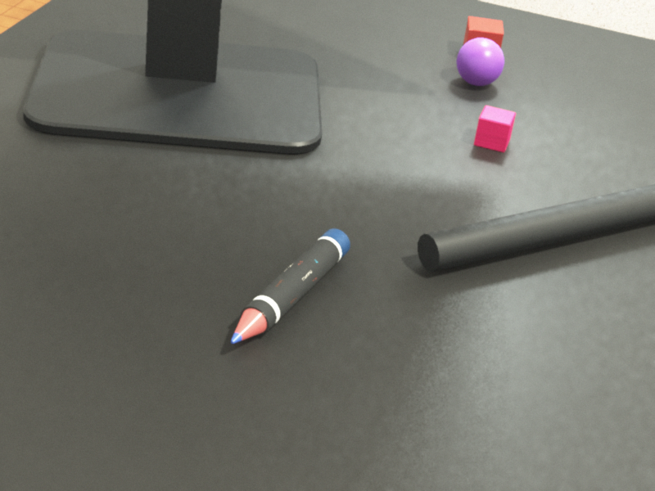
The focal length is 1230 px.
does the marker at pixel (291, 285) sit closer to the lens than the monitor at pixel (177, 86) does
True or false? True.
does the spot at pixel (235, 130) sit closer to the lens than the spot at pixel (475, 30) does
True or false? True.
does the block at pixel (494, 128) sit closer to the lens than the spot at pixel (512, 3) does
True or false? True.
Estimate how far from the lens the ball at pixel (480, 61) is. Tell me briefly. 101.3 centimeters or so.
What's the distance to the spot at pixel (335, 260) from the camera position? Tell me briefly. 77.1 centimeters or so.
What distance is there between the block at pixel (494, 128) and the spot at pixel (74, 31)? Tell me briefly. I'd say 35.7 centimeters.
